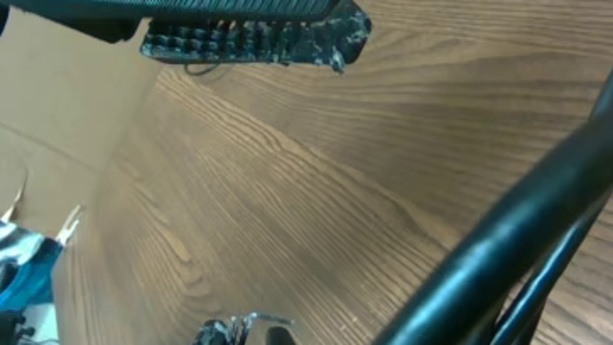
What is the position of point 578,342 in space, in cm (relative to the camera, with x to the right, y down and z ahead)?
(12.1, 7.6, 25.8)

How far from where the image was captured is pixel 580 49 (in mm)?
320

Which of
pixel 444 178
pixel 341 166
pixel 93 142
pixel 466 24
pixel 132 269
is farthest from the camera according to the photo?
pixel 93 142

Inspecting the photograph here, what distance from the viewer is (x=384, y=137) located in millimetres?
417

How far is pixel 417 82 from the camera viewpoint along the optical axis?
413 millimetres

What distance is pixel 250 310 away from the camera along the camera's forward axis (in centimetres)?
45.3

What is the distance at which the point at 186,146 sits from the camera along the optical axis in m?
0.705

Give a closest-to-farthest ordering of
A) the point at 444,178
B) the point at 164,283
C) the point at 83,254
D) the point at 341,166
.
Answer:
1. the point at 444,178
2. the point at 341,166
3. the point at 164,283
4. the point at 83,254

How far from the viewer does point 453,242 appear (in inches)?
13.04

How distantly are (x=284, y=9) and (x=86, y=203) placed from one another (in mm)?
925

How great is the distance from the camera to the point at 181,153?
2.338 feet

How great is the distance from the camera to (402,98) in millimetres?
418

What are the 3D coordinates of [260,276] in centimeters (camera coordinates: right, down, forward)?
(-3.9, 8.7, 46.3)

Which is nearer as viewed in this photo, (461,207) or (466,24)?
(461,207)

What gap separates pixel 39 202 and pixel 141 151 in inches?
9.14

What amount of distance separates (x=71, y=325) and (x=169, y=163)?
0.900 ft

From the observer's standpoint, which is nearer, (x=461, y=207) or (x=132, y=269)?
(x=461, y=207)

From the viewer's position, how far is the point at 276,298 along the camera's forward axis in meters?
0.434

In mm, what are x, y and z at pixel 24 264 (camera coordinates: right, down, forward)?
(-554, 181, 1037)

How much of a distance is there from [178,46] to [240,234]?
1.140ft

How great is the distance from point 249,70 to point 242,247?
0.819ft

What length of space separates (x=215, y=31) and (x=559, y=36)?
0.240 meters

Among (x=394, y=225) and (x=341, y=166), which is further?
(x=341, y=166)
